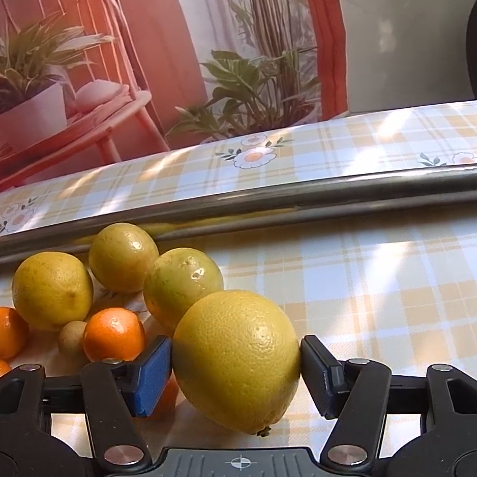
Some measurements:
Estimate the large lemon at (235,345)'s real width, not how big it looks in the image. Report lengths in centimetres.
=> about 4.8 centimeters
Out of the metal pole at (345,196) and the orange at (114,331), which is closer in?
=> the orange
